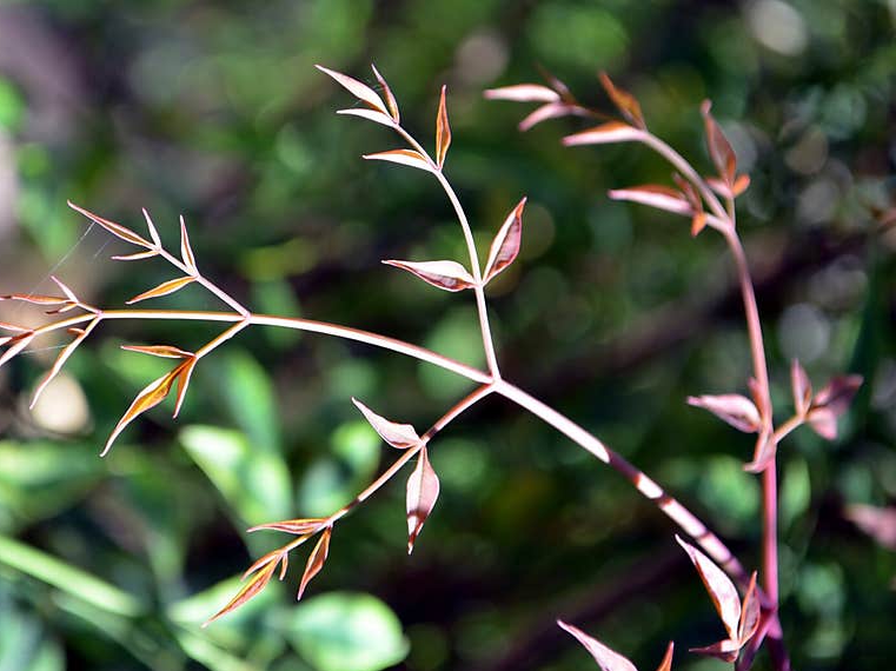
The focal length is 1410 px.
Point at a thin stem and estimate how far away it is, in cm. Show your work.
Position in the image: (470, 253)
Endpoints: (397, 124), (498, 378)
Size in the image = sqrt((498 - 397)^2 + (378 - 124)^2) = 273 px
Physical size: about 5.8 cm
Depth = focal length * physical size / size in the image = 1410 * 5.8 / 273 = 30.0 cm
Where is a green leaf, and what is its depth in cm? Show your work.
Position in the image: (347, 635)
Endpoints: (289, 625), (409, 645)
Size in the image = sqrt((409 - 289)^2 + (645 - 625)^2) = 122 px
Physical size: about 3.8 cm
Depth = focal length * physical size / size in the image = 1410 * 3.8 / 122 = 43.9 cm
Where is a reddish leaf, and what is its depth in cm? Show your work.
Position in the image: (420, 497)
Endpoints: (409, 553), (426, 447)
Size in the image = sqrt((426 - 409)^2 + (553 - 447)^2) = 107 px
Physical size: about 2.3 cm
Depth = focal length * physical size / size in the image = 1410 * 2.3 / 107 = 30.3 cm
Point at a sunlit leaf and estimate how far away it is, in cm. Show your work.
Position in the image: (717, 589)
Endpoints: (678, 536), (737, 636)
Size in the image = sqrt((737 - 678)^2 + (636 - 536)^2) = 116 px
Physical size: about 2.4 cm
Depth = focal length * physical size / size in the image = 1410 * 2.4 / 116 = 29.2 cm
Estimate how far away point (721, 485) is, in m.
0.503
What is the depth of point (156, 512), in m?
0.478
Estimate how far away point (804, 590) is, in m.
0.469
